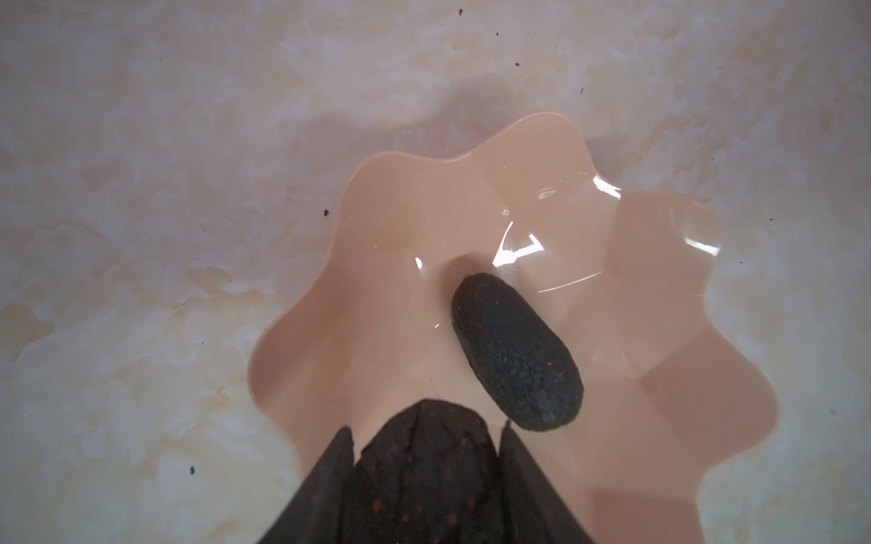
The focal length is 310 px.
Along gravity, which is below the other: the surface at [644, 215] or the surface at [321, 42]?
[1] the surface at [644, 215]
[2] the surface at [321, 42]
2
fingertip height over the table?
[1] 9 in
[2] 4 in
2
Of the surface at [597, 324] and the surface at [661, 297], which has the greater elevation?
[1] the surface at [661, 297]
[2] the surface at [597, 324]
1
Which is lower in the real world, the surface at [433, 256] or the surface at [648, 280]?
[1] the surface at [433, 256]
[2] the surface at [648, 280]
1
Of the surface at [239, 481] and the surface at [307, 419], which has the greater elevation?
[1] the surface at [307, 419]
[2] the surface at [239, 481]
1
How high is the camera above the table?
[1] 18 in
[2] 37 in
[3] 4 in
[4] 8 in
4
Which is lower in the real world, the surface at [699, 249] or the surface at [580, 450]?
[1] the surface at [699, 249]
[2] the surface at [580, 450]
2
